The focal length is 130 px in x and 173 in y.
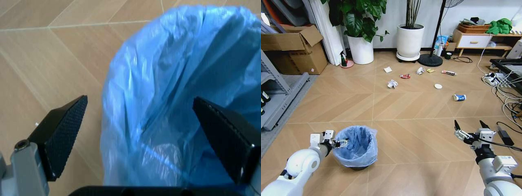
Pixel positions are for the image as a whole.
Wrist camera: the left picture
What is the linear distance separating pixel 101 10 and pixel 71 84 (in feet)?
0.762

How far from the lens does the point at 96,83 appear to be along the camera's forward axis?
1.266 ft

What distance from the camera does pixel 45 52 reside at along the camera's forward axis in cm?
40.7

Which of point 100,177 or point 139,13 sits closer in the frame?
point 100,177

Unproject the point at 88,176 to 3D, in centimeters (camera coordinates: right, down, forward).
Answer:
(-9.8, 14.0, 31.8)

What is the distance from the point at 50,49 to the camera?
0.411 metres

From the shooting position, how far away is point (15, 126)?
0.338 m

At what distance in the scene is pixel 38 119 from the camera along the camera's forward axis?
345mm

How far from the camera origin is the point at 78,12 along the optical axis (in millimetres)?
459

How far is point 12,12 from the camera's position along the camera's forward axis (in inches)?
17.48

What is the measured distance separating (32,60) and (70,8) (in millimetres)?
186

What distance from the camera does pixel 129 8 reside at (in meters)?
0.476

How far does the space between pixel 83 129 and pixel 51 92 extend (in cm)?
12.5

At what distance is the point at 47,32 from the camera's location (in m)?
0.429

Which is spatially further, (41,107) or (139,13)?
(139,13)

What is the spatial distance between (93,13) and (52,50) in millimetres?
166

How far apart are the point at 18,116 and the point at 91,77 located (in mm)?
205

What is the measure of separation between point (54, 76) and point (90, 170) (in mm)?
228

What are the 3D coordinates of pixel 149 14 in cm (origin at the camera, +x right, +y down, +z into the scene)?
(7.2, -22.6, 47.3)

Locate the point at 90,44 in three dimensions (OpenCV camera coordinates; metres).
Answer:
(-0.126, -0.131, 0.424)

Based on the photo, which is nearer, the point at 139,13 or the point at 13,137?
the point at 13,137
